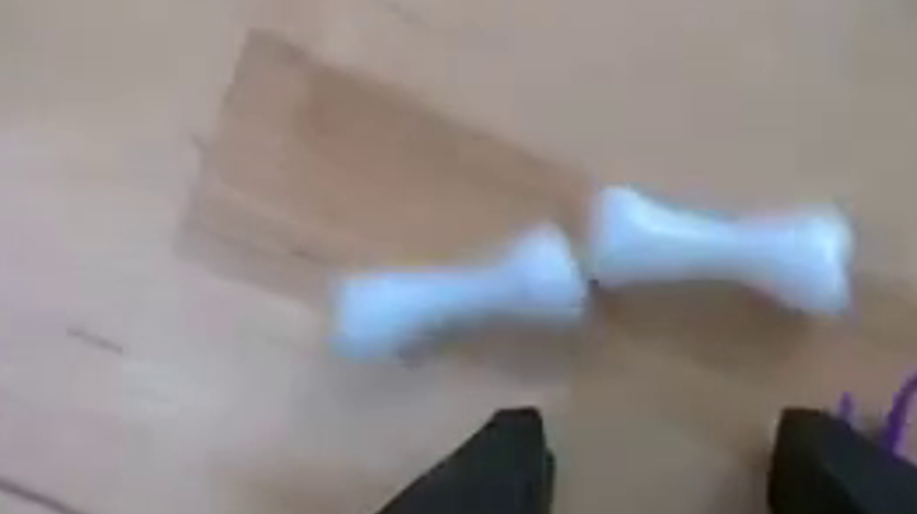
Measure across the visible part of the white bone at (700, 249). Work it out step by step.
Physical size ≈ 2.4 cm
Endpoints: (588, 239), (849, 263)
Size in pixels = √((849 - 588)² + (263 - 239)²) = 262 px
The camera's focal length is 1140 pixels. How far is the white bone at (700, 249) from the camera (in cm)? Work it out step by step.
Depth = focal length × physical size / size in pixels = 1140 × 2.4 / 262 = 10.4 cm
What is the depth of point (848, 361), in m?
0.10
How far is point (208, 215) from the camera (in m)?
0.11
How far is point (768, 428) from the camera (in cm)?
10.5
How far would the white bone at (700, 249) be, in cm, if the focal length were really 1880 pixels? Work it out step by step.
Depth = focal length × physical size / size in pixels = 1880 × 2.4 / 262 = 17.2 cm
